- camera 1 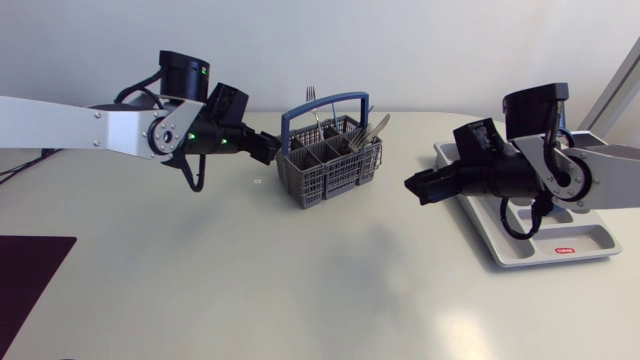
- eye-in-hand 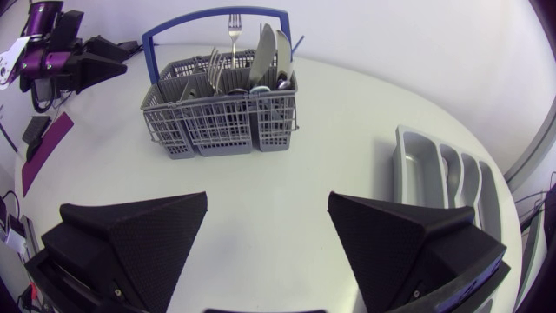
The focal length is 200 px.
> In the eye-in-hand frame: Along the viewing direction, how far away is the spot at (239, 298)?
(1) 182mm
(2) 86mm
1
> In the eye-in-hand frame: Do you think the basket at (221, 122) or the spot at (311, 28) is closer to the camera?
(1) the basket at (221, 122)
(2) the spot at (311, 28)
1
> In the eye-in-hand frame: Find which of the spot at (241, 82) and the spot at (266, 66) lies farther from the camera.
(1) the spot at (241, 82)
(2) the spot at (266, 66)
1
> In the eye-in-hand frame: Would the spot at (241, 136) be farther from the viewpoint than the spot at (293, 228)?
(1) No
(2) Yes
2
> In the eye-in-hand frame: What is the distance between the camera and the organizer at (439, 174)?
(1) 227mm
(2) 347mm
1
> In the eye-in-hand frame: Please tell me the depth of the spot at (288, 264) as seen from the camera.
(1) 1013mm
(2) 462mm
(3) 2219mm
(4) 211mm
4
